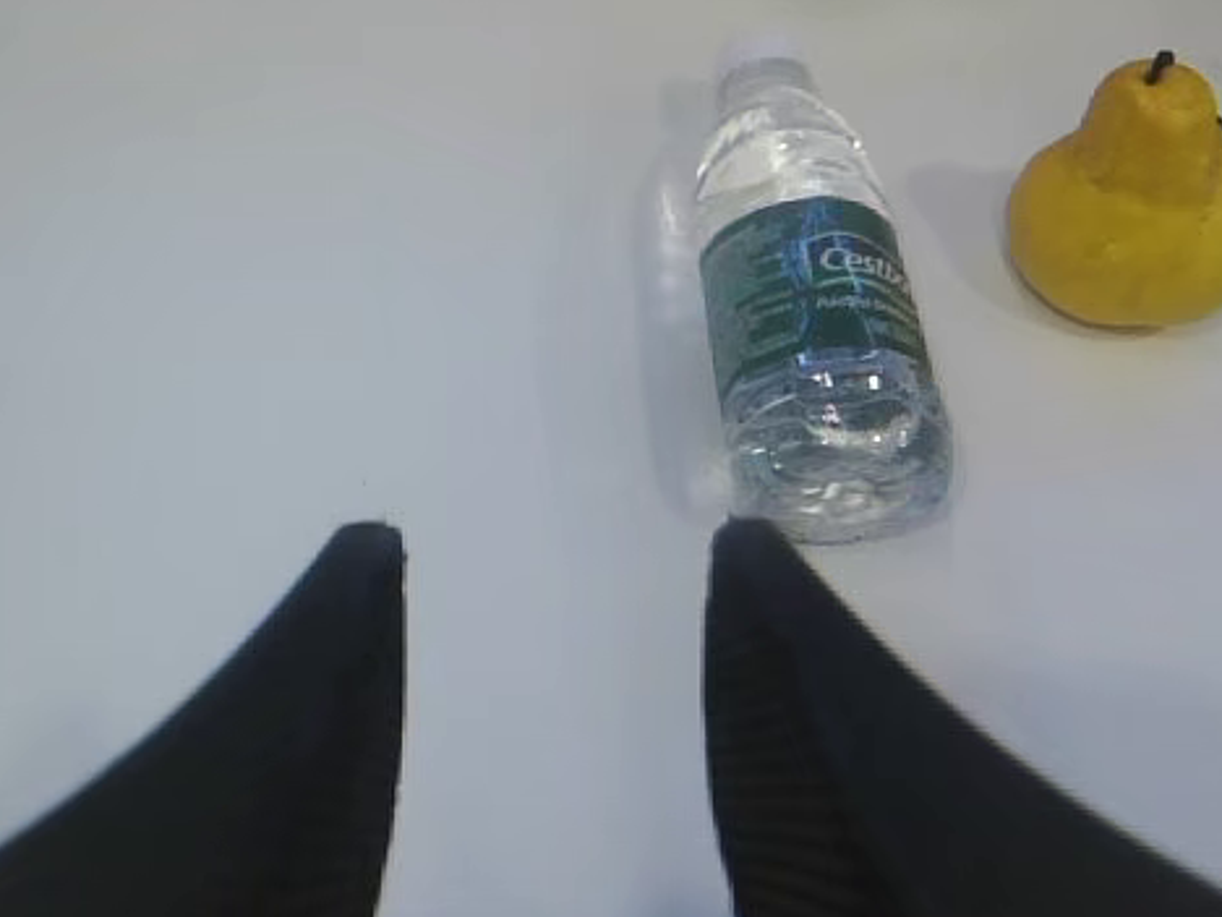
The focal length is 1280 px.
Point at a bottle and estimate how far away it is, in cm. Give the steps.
Pixel: (834, 421)
Opposite edges: (707, 302), (903, 274)
Span in the image = √((903 − 707)² + (302 − 274)²) = 198 px
Actual span ≈ 5.5 cm
Distance from the camera = focal length × actual span / span in the image = 1280 × 5.5 / 198 = 35.6 cm
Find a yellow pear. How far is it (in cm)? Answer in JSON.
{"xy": [1137, 220], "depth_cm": 37.7}
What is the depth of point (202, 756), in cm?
7.9
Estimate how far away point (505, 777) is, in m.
0.328
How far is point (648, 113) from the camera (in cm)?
47.5
